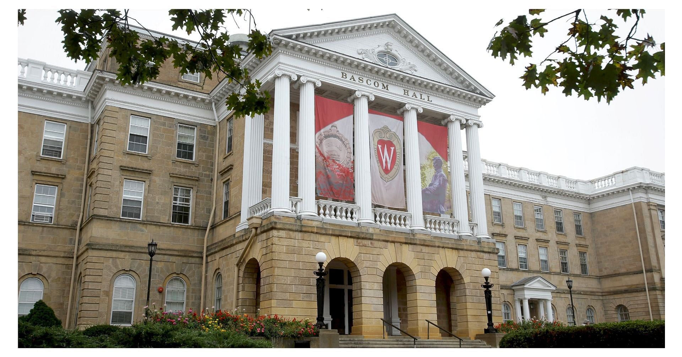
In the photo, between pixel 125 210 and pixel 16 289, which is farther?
pixel 125 210

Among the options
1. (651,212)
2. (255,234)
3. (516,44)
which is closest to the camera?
(516,44)

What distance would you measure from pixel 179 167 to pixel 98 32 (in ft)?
56.0

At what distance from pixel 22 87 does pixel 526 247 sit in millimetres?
32254

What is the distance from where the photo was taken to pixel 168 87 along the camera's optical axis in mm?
28391

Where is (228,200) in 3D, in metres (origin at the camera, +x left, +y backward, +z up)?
(5.10, -27.48, -0.99)

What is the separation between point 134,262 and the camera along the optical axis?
26.1 meters

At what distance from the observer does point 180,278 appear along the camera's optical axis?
2698cm

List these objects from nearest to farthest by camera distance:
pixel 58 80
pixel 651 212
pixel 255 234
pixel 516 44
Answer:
pixel 516 44, pixel 255 234, pixel 58 80, pixel 651 212

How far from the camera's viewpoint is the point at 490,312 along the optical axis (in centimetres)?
2366

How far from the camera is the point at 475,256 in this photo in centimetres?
2658

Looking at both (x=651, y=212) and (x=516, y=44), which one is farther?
(x=651, y=212)

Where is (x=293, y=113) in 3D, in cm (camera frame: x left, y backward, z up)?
(218, -2767, 297)

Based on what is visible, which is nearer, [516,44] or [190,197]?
[516,44]

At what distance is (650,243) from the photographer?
42188 millimetres

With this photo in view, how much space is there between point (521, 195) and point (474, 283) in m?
18.7

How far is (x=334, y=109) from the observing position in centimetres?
2512

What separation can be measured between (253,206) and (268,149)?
311 cm

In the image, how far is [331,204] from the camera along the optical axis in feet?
77.9

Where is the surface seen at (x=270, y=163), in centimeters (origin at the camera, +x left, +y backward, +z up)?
(305, -2609, 63)

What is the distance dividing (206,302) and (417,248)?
9602 mm

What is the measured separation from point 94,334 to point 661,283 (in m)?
38.3

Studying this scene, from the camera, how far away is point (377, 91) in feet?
86.4
